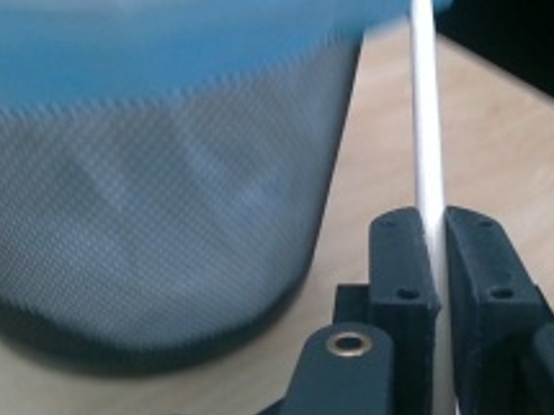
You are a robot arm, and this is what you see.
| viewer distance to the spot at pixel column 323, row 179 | 27.0 cm |
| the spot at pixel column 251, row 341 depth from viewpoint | 29.8 cm |
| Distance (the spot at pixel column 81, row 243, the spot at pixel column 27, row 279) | 3.8 cm |
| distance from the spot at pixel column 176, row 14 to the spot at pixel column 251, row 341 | 19.8 cm |
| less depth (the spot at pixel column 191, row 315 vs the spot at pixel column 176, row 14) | The spot at pixel column 176, row 14 |
